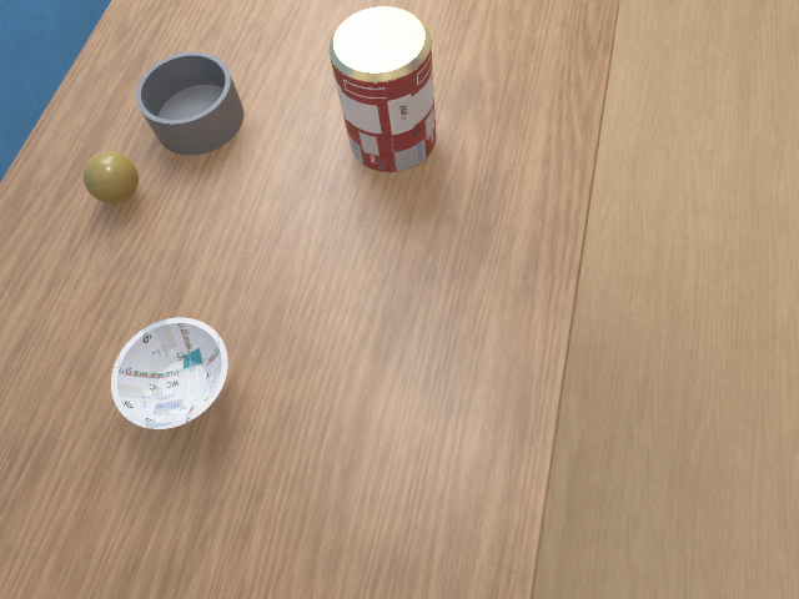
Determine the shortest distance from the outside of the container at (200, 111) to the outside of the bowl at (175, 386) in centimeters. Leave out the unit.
17.4
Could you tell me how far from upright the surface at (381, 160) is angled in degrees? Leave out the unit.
0
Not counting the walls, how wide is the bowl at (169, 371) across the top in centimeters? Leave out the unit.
7.3
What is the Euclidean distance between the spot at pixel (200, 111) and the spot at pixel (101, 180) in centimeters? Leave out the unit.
11.5
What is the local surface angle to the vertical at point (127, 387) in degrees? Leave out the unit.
35
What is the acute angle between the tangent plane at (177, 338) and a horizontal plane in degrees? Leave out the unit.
51
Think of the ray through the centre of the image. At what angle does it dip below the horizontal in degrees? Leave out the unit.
62
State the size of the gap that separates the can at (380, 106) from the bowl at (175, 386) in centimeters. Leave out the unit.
18.7
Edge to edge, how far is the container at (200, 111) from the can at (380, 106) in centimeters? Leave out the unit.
10.1
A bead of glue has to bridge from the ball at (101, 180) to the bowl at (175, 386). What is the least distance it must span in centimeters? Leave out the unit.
13.2
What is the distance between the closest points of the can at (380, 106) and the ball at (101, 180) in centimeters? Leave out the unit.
17.8
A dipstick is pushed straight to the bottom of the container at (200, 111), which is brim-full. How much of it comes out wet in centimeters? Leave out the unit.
3.4
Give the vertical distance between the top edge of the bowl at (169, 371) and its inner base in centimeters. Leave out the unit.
2.4
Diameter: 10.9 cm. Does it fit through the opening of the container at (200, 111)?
Nope.
